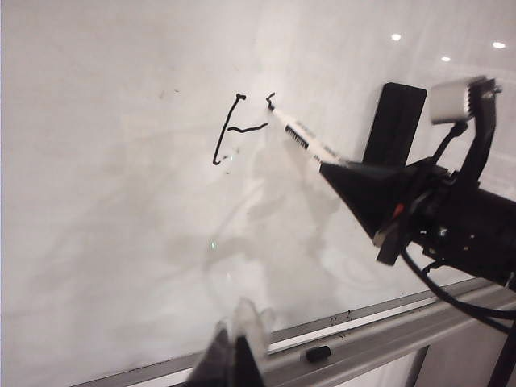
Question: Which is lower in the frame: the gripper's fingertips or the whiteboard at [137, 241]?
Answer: the gripper's fingertips

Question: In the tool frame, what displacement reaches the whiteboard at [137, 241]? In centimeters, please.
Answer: left 10.3 centimeters, down 11.1 centimeters, forward 19.3 centimeters

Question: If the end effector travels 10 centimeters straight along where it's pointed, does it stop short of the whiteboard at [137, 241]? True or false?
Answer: true

